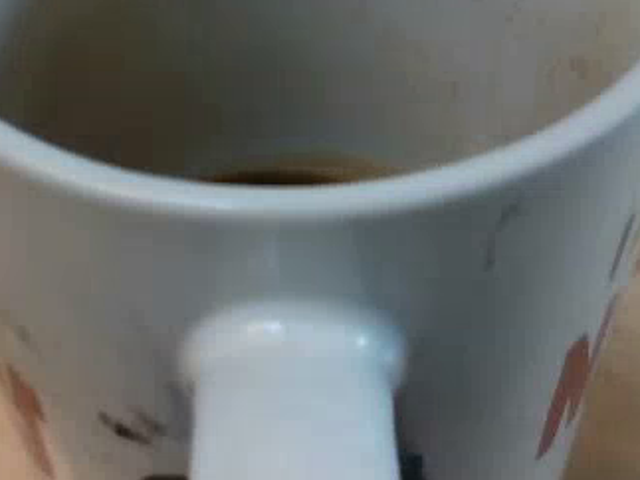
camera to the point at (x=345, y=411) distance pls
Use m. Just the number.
0.093
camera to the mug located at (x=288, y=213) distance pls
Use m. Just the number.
0.091
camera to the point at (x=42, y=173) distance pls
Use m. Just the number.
0.094
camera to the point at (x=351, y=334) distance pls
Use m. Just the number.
0.098
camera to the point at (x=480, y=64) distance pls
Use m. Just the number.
0.159
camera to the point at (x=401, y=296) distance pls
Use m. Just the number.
0.100
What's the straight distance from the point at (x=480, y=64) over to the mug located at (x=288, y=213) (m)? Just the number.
0.074
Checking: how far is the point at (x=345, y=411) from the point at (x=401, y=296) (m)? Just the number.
0.012
